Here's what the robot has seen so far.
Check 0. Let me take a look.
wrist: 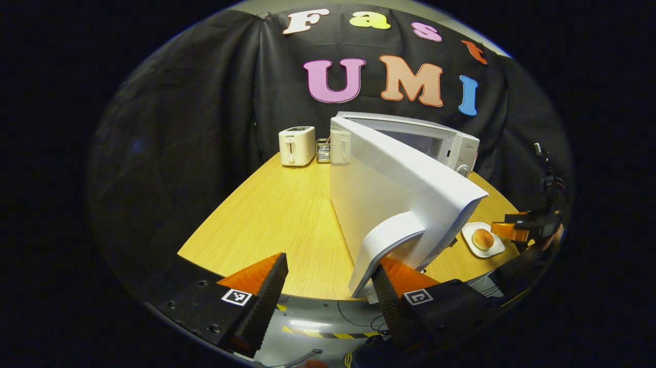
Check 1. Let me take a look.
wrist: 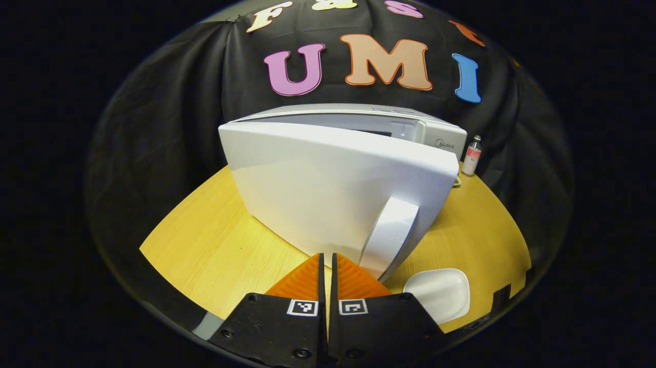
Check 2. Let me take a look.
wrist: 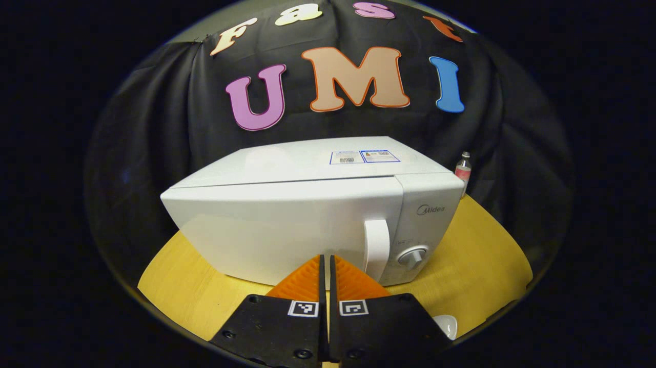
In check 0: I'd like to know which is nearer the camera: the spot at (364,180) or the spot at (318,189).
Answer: The spot at (364,180)
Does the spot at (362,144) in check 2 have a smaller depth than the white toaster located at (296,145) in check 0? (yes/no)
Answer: Yes
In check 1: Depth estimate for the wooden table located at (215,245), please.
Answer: 27.5 centimetres
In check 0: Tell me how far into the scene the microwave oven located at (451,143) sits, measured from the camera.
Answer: 32.7 centimetres
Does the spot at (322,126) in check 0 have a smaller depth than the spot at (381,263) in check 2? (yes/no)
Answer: No
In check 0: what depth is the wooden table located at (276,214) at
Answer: 39.1 centimetres
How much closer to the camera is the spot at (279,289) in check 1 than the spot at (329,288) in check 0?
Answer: 13.8 centimetres
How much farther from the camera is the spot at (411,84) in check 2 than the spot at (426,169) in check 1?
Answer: 31.8 centimetres
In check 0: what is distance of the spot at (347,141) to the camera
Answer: 24.4 centimetres
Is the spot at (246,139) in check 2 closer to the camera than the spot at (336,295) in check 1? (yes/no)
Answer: No
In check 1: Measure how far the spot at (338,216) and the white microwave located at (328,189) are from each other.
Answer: 3.3 centimetres
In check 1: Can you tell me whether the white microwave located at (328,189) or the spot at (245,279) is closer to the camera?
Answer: The white microwave located at (328,189)
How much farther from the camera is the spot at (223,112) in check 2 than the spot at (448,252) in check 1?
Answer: 28.9 centimetres
